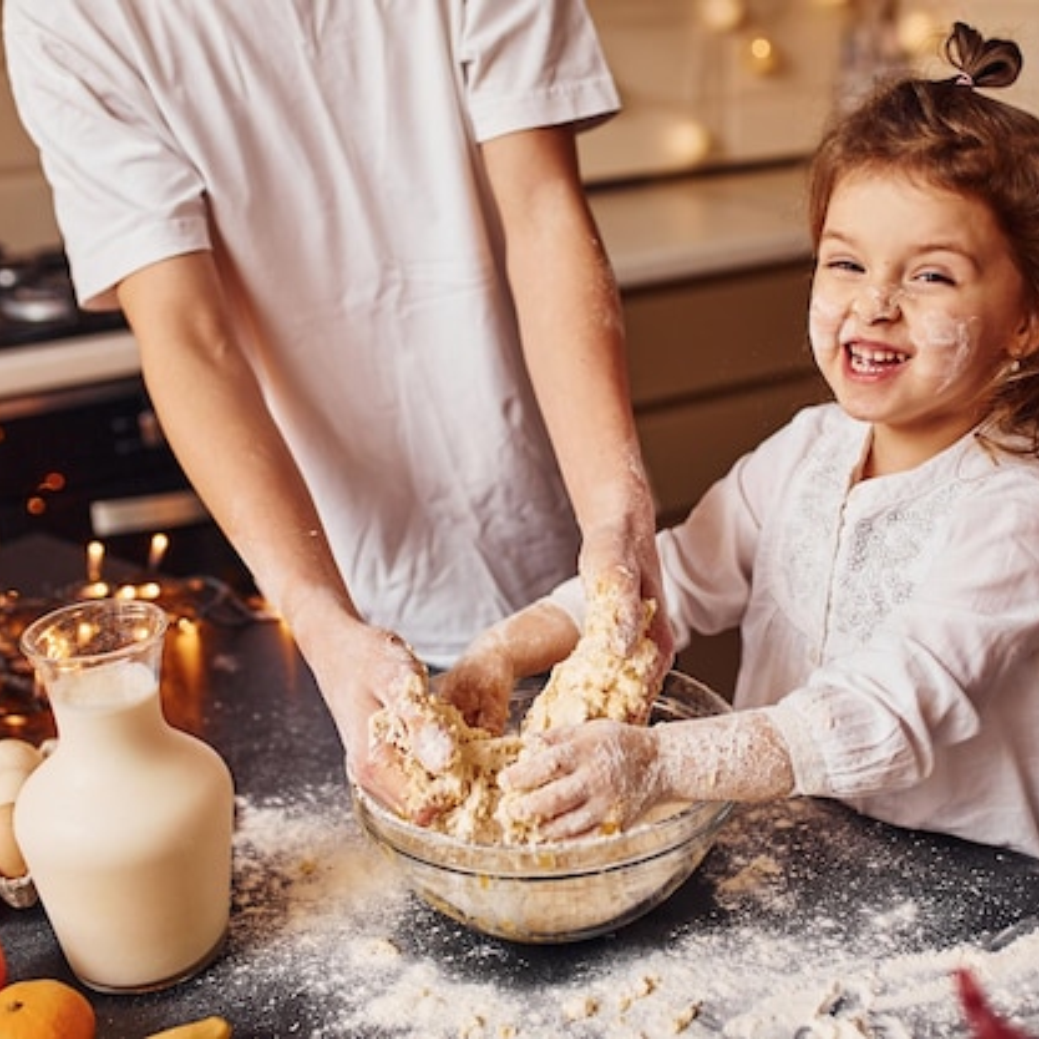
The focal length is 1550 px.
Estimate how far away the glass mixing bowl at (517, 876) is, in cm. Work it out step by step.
Edge pixels: (369, 836), (729, 708)
Physical size: about 23.3 cm
Apparent size = sqrt((729 - 369)^2 + (836 - 708)^2) = 382 px
Depth = focal length * physical size / apparent size = 1550 * 23.3 / 382 = 94.5 cm
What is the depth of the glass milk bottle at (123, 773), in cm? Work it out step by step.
Edge pixels: (123, 599), (123, 993)
Physical size: about 23.7 cm
Apparent size = 993 - 599 = 394 px
Depth = focal length * physical size / apparent size = 1550 * 23.7 / 394 = 93.2 cm
